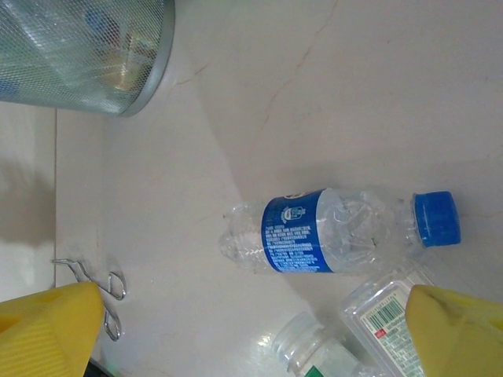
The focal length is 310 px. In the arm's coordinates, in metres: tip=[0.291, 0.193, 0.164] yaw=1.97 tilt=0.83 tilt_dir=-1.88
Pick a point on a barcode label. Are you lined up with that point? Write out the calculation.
Barcode label: pixel (384, 313)
Going straight down, the gripper lands at: (372, 253)
Error right in the image ≈ 0.010 m
Error up in the image ≈ -0.027 m
Image right, in the arm's axes = (cos(yaw), sin(yaw)) = (cos(1.97), sin(1.97)) = (-0.389, 0.921)
Image up, in the arm's axes = (-sin(yaw), cos(yaw)) = (-0.921, -0.389)
Move = error right * image right + error up * image up = 0.010 * (-0.389, 0.921) + (-0.027) * (-0.921, -0.389) = (0.021, 0.020) m
New position = tip + move = (0.291, 0.193) + (0.021, 0.020) = (0.312, 0.213) m
Distance to move = sqrt(0.021^2 + 0.020^2) = 0.029 m
Lined up (within 0.02 m)? 0.029 >= 0.02, so no
